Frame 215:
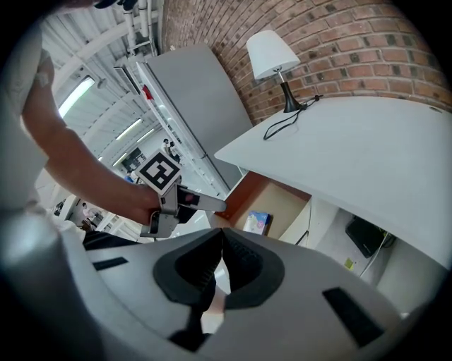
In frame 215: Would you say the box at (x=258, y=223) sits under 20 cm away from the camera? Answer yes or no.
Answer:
No
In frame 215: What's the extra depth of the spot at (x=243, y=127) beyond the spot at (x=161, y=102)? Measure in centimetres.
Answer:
27.1 cm
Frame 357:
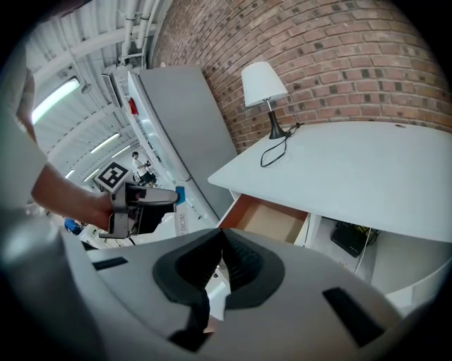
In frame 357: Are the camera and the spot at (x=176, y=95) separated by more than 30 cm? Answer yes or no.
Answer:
Yes
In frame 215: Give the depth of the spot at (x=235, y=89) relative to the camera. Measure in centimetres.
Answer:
72.9 cm
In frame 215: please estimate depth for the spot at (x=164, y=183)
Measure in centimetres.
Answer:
16.9 cm
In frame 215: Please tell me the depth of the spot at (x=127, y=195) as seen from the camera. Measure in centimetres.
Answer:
15.0 cm
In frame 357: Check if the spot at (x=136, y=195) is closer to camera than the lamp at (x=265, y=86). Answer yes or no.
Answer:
Yes
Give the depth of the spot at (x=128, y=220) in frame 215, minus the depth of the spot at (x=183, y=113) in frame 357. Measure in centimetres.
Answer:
106.4 cm
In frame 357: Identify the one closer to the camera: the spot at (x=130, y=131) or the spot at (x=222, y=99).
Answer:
The spot at (x=222, y=99)
